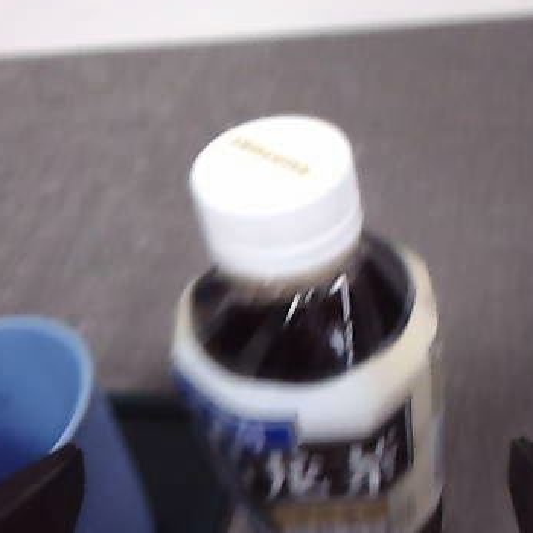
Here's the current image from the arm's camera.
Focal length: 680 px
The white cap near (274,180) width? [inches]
1.2 inches
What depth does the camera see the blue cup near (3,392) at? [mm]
266 millimetres
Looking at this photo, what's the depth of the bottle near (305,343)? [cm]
13.3 centimetres
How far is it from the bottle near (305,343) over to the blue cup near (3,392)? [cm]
17.7 centimetres
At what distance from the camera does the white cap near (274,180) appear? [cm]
12.5 centimetres
